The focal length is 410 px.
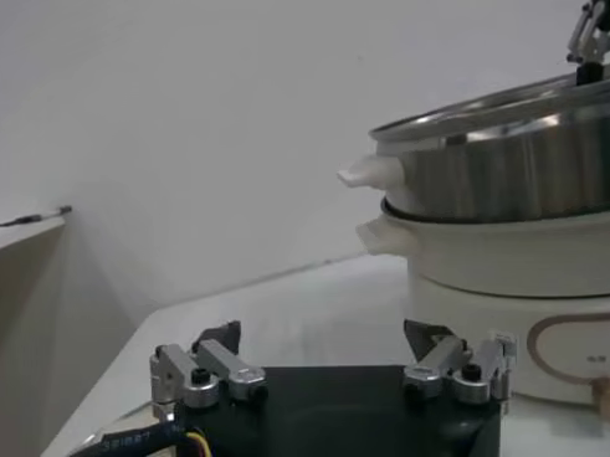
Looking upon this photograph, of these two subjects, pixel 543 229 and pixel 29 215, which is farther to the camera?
pixel 29 215

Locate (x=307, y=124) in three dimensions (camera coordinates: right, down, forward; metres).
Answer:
(0.004, -0.173, 0.686)

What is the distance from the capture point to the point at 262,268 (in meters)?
0.745

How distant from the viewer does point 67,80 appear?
66.0cm

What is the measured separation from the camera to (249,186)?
2.325 feet

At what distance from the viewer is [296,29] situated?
2.132 ft

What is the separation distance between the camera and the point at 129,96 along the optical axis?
668 millimetres

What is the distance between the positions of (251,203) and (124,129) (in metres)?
0.244

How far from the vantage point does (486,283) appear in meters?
0.293

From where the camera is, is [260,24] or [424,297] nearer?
[424,297]

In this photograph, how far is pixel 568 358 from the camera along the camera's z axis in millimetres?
268

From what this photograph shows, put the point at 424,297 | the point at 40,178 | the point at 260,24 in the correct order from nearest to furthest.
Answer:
the point at 424,297 < the point at 260,24 < the point at 40,178

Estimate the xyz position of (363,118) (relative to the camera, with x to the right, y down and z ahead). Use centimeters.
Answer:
(9.7, -18.4, 68.6)

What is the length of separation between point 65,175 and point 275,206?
1.198ft

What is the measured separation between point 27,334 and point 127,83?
50.8cm

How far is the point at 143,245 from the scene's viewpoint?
2.389 ft

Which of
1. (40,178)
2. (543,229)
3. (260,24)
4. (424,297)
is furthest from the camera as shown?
(40,178)

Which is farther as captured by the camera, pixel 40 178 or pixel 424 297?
pixel 40 178

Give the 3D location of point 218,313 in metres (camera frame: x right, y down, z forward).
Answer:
(-0.138, 0.134, 0.643)

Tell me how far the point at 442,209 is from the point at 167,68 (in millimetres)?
544

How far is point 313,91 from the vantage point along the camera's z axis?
26.52 inches

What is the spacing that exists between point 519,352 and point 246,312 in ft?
1.354

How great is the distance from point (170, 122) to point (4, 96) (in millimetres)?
274
